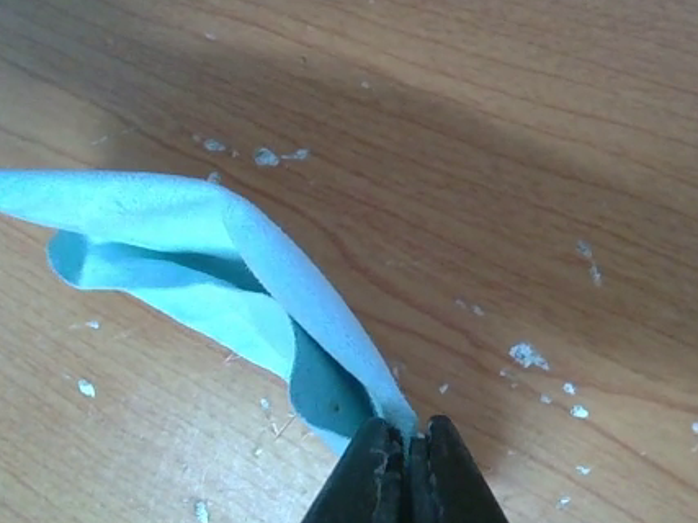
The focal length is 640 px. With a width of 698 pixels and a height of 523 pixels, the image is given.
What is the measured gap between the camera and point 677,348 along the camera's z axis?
13.3 centimetres

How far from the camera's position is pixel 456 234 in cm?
15.0

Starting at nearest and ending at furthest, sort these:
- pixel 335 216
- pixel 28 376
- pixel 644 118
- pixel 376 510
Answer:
pixel 376 510, pixel 644 118, pixel 335 216, pixel 28 376

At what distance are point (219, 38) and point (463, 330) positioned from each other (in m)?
0.100

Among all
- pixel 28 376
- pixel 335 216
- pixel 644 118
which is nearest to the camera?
pixel 644 118

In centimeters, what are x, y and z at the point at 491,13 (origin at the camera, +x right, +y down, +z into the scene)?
(3.3, -5.8, 14.5)

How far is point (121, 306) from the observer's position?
18.4 centimetres

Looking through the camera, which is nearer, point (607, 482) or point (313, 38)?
point (607, 482)

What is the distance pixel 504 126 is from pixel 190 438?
4.54 inches

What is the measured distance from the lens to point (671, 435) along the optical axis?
134 mm

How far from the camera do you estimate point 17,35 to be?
0.196 meters

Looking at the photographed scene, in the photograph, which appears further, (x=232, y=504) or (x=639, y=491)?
(x=232, y=504)

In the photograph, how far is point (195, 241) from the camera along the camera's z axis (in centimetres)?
13.6

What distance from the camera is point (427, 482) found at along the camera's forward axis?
73 millimetres

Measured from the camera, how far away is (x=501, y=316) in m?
0.147

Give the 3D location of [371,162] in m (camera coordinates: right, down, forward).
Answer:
(0.006, -0.024, 0.157)

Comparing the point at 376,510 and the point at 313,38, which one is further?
the point at 313,38

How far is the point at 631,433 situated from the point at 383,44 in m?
0.107

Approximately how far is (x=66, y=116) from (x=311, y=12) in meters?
0.081

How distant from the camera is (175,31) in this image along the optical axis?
176mm

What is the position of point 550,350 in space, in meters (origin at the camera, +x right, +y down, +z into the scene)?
(0.046, 0.020, 0.143)

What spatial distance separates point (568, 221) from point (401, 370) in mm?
53
